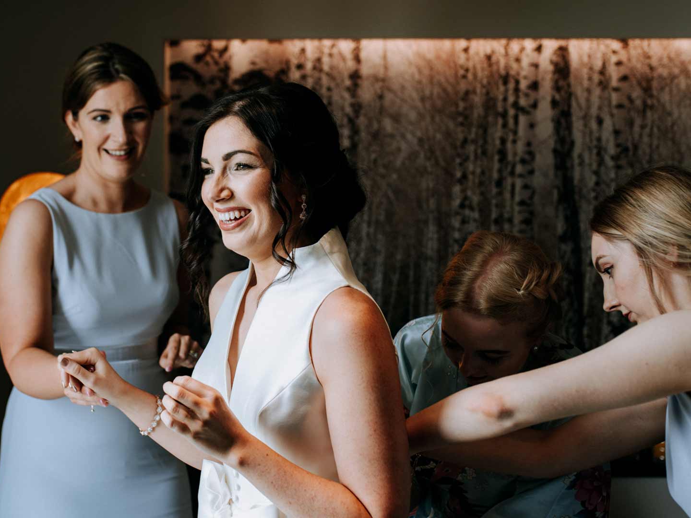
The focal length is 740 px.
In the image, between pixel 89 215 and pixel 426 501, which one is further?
pixel 89 215

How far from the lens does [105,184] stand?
211 cm

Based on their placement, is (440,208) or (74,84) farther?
(440,208)

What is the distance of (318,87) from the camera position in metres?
3.67

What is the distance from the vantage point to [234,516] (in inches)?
51.8

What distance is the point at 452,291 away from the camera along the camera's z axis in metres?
1.78

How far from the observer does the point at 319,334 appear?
120cm

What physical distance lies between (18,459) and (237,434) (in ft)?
3.84

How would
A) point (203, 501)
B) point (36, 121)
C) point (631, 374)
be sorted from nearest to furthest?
point (631, 374) < point (203, 501) < point (36, 121)

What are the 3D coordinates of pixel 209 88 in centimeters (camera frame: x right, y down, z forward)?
(-67, -84, 366)

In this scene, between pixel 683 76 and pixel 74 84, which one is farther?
pixel 683 76

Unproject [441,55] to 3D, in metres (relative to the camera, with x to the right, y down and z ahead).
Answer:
(0.48, -1.01, 3.65)

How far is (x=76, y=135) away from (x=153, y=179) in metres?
1.61

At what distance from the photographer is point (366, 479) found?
3.68ft

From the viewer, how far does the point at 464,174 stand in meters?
3.69

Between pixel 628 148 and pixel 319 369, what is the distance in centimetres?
297

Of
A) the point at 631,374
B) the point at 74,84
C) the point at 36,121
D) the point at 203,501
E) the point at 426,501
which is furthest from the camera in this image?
the point at 36,121

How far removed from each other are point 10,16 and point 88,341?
2170 millimetres

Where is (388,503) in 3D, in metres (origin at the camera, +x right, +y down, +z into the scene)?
(0.07, 0.38, 1.13)

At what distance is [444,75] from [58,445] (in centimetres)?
253

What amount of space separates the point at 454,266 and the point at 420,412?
0.54 m

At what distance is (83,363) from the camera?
4.54ft

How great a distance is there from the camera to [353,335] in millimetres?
1149
